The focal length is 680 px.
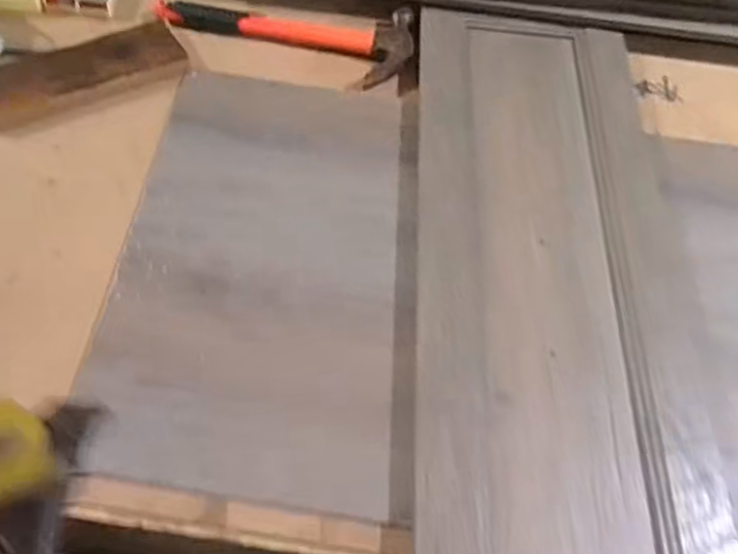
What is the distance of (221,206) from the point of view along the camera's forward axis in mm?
535

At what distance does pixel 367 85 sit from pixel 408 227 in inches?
6.29

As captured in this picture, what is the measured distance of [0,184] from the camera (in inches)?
21.07

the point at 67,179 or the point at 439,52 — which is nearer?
the point at 67,179

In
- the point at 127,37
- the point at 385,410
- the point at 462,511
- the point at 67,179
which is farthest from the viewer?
the point at 127,37

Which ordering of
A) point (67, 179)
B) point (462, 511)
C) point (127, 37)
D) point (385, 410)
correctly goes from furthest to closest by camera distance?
point (127, 37) → point (67, 179) → point (385, 410) → point (462, 511)

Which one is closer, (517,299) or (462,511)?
(462,511)

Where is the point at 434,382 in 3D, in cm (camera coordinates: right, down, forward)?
(4.3, 7.1, 47.2)

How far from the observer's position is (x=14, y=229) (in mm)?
518

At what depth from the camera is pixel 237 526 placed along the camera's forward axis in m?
0.431

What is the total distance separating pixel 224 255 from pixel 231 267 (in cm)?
1.2

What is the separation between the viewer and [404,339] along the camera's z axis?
50.3 cm

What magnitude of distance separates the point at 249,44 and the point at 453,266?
0.987 feet

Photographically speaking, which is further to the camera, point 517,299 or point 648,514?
point 517,299

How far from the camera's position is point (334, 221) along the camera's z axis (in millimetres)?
550

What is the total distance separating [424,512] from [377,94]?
37.2 centimetres

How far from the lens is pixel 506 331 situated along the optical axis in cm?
50.7

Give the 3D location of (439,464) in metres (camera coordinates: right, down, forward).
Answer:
(0.043, 0.118, 0.444)

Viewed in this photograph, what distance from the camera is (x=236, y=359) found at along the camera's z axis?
48.2 centimetres

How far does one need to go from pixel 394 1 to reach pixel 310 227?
28.0 centimetres

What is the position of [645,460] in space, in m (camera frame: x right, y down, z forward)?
(0.177, 0.118, 0.466)

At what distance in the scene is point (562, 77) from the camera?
2.122ft

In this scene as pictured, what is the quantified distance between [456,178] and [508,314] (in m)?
0.125
